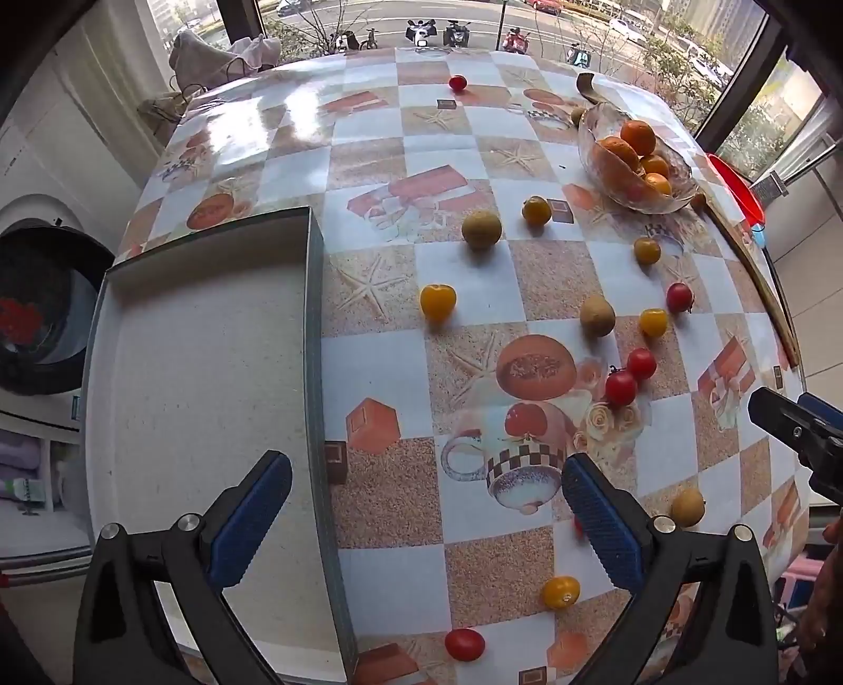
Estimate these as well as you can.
<question>To touch the red cherry tomato at <639, 362> and then the yellow tomato at <437, 301>, should the gripper travel to the left or right?</question>
<answer>Left.</answer>
<question>Drawing a vertical divider line midway between the red cherry tomato at <639, 362> and the yellow tomato at <437, 301>, which side of it is the yellow tomato at <437, 301> on, right or left?</question>
<answer>Left.</answer>
